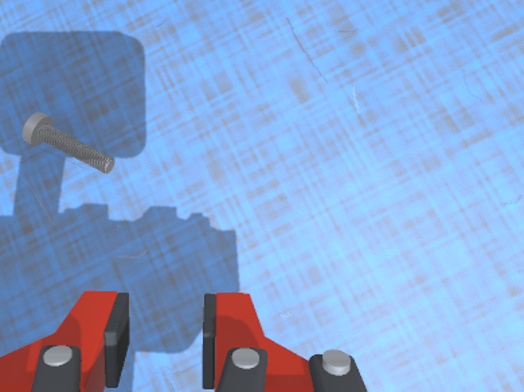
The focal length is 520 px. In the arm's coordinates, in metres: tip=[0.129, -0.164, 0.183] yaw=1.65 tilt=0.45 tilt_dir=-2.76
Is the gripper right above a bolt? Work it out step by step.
Bolt: at (63, 142)
Going straight down, the gripper lands at: (227, 277)
Gap right in the picture ≈ -0.074 m
Gap up in the picture ≈ 0.057 m
Picture right, in the arm's axes = (cos(yaw), sin(yaw)) = (cos(1.65), sin(1.65)) = (-0.079, 0.997)
Picture up, in the arm's axes = (-sin(yaw), cos(yaw)) = (-0.997, -0.079)
Move = gap right × picture right + gap up × picture up = -0.074 × (-0.079, 0.997) + 0.057 × (-0.997, -0.079) = (-0.051, -0.078) m
New position = tip + move = (0.129, -0.164) + (-0.051, -0.078) = (0.078, -0.242) m
Distance to move = √((-0.051)² + (-0.078)²) = 0.093 m
Lined up (within 0.02 m)? 0.093 ≥ 0.02, so no
